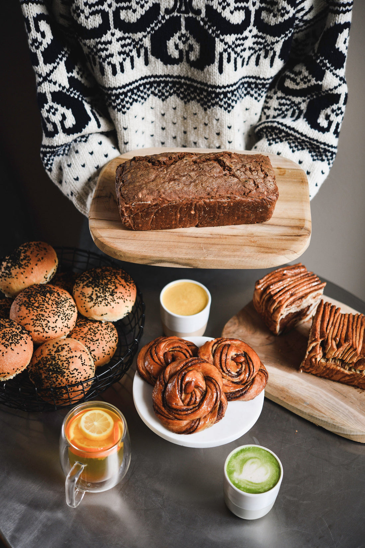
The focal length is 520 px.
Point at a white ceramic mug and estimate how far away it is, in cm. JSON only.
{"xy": [249, 499], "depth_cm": 67.5}
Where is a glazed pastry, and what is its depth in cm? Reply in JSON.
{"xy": [189, 396], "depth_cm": 73.1}
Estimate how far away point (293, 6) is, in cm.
79.6
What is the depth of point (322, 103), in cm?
86.9
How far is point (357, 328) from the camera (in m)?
0.857
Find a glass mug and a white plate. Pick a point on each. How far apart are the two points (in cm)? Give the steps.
Glass mug: pixel (93, 449), depth ≈ 69.2 cm
White plate: pixel (208, 435), depth ≈ 73.0 cm
Offset across the image ≈ 15.5 cm
Depth offset = 73.0 - 69.2 = 3.8 cm
Straight-line distance = sqrt(offset across the image^2 + depth offset^2) = sqrt(15.5^2 + 3.8^2) = 16.0 cm
